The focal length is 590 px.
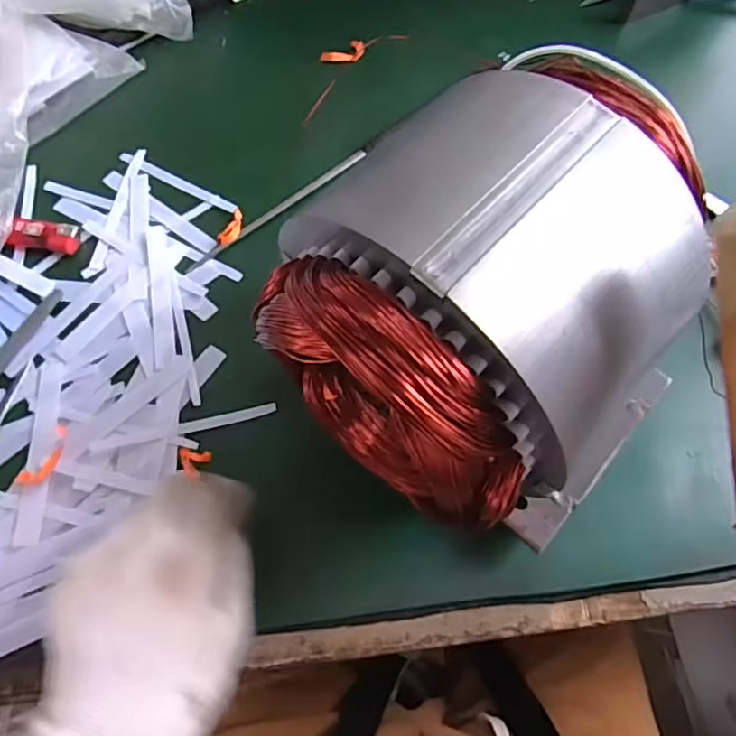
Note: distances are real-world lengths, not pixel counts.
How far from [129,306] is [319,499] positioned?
19.0 centimetres

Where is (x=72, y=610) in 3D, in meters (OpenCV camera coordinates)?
(-0.118, 0.096, 0.249)

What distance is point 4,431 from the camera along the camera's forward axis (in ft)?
1.231

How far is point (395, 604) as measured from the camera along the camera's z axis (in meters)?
0.338

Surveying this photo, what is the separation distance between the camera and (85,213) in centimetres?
43.9

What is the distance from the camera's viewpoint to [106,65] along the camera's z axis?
0.488 meters

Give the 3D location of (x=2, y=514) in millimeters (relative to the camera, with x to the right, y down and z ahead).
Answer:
(-210, 83, 356)

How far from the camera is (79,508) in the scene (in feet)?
1.162

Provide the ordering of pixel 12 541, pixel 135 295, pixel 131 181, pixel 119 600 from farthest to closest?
pixel 131 181, pixel 135 295, pixel 12 541, pixel 119 600

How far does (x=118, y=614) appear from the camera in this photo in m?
0.239

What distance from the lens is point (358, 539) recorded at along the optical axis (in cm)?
34.0

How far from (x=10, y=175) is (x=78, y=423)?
0.646 ft

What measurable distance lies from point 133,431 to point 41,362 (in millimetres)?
83

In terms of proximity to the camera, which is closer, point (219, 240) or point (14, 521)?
point (14, 521)

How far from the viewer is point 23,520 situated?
352mm

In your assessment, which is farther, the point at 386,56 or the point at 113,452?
the point at 386,56

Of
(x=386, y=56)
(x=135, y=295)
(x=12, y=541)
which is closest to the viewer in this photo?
(x=12, y=541)

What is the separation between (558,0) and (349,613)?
1.831 ft

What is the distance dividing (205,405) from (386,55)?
13.82 inches

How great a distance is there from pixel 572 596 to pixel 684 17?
557 millimetres

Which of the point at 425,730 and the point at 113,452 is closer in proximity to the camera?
the point at 113,452

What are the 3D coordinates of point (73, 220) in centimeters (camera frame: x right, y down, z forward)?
(-21.5, -10.9, 43.4)

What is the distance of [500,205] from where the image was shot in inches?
7.55
